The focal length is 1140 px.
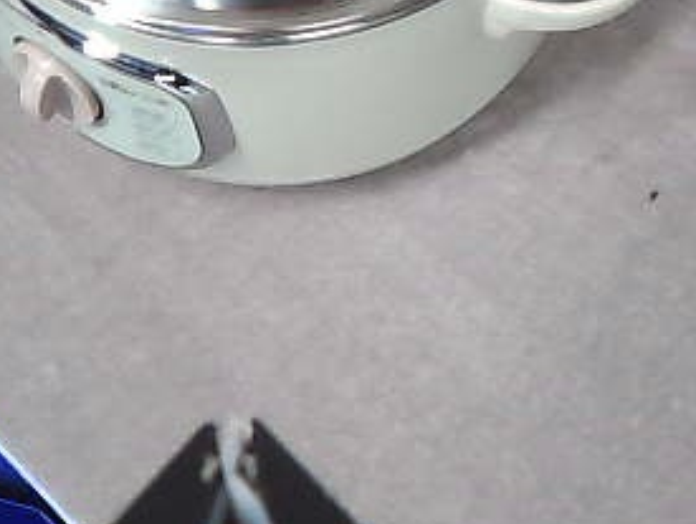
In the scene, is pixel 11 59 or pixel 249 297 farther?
pixel 249 297

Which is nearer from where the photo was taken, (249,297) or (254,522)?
(254,522)

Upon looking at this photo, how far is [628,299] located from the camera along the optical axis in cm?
46.5

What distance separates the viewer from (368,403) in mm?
451

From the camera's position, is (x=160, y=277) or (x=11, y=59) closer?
(x=11, y=59)

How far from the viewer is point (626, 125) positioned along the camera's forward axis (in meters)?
0.49

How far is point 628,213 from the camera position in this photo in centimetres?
47.7

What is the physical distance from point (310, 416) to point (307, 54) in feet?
0.51

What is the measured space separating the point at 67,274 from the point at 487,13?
0.666 feet

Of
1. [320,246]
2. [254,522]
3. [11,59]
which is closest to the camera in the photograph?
[254,522]

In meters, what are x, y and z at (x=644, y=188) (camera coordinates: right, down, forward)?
(0.120, -0.030, 0.480)

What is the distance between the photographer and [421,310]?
46.3 cm

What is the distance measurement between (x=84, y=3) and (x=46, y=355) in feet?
0.53

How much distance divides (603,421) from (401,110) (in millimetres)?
144

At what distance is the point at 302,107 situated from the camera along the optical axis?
0.39m

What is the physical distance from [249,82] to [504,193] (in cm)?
14.9

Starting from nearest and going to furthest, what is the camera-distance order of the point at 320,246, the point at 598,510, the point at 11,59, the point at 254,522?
1. the point at 254,522
2. the point at 11,59
3. the point at 598,510
4. the point at 320,246

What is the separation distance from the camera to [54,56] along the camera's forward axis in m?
0.38

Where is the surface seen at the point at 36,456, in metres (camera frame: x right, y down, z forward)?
(-0.122, 0.077, 0.442)

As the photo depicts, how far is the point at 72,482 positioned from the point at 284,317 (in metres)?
0.11

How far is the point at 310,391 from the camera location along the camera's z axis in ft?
1.48

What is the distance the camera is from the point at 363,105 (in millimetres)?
395

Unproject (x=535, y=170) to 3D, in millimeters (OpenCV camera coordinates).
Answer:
(77, -38, 482)
